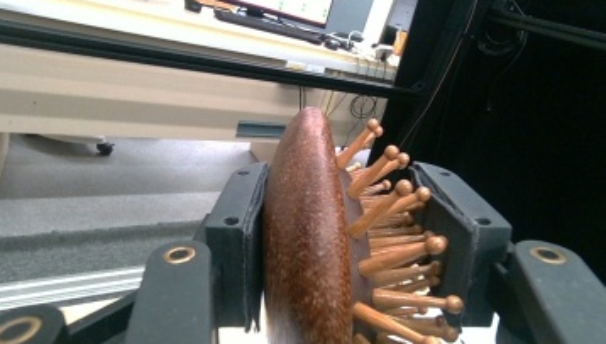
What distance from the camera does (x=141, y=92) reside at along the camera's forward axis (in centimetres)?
119.9

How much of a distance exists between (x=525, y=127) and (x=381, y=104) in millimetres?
607

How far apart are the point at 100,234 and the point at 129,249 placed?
12.2 centimetres

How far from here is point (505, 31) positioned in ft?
4.064

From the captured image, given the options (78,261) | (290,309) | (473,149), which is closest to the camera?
(290,309)

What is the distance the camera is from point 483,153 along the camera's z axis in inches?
53.87

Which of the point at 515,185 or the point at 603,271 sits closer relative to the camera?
the point at 603,271

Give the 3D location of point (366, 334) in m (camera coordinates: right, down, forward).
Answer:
(0.014, 0.036, 0.081)

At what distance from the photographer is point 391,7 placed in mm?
4150

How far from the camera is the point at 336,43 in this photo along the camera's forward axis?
4.905 feet

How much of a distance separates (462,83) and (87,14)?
120.9 centimetres

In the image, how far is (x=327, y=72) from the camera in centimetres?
145.3

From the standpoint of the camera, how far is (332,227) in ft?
0.243

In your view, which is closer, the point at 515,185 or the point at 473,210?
the point at 473,210

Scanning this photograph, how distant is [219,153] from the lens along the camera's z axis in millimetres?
1994

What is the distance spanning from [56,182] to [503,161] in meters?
1.685

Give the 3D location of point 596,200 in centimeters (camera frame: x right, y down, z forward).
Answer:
(86.1, 8.4, 106.7)

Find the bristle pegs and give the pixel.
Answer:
[391,248]
